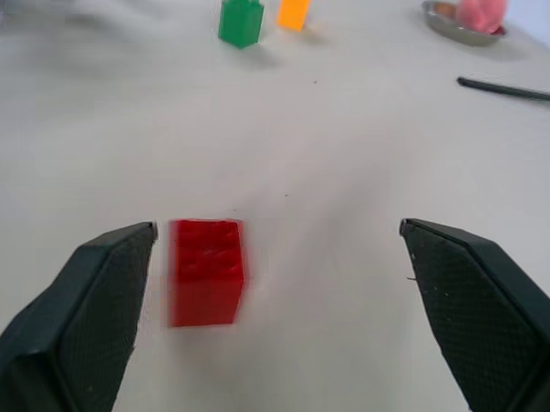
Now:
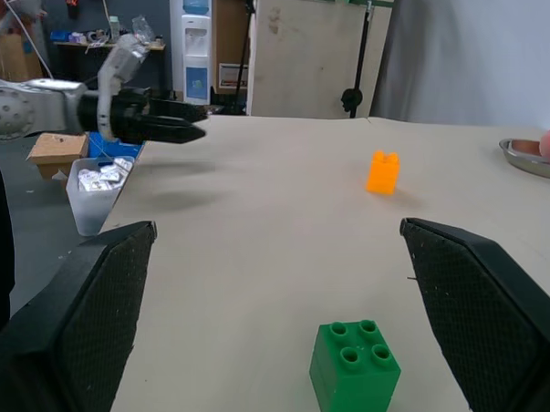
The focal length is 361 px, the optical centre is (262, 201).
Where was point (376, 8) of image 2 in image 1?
out of view
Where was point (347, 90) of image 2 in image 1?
out of view
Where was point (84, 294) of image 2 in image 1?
on the gripper
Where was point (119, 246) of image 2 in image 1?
on the gripper
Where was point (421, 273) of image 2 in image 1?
on the gripper
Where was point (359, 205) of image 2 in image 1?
[267, 34]
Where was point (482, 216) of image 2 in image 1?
[377, 57]
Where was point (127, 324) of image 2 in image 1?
on the gripper
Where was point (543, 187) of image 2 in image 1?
[443, 45]
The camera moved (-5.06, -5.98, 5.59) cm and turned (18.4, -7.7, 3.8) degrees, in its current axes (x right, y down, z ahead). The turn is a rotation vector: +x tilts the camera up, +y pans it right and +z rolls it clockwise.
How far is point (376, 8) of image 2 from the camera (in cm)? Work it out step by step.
In image 1: out of view, so can't triangulate
Estimated depth ≈ 124.6 cm
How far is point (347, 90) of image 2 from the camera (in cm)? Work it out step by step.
In image 1: out of view, so can't triangulate
Estimated depth ≈ 113.0 cm
